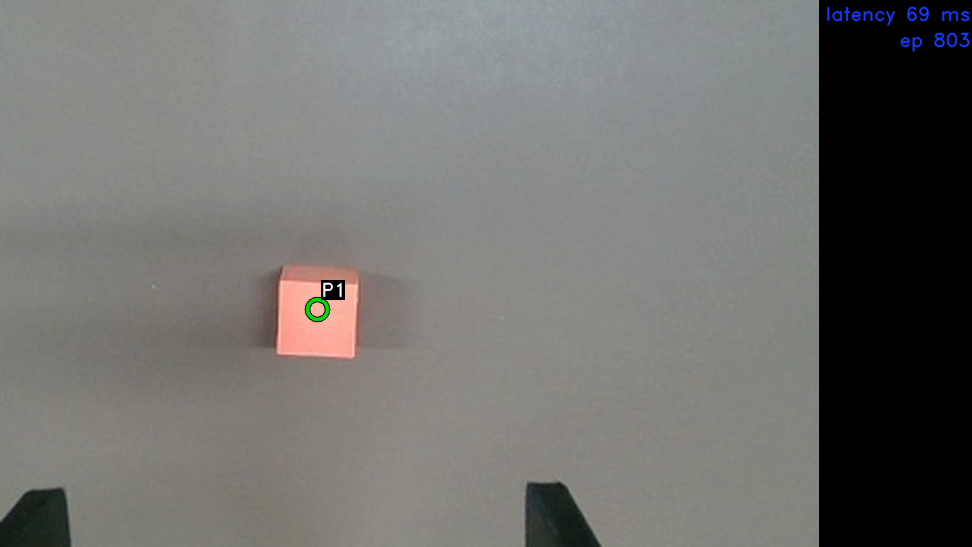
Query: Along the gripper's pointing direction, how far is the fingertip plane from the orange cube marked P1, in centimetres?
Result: ~43.8 centimeters
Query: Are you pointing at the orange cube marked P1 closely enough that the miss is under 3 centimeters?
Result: no
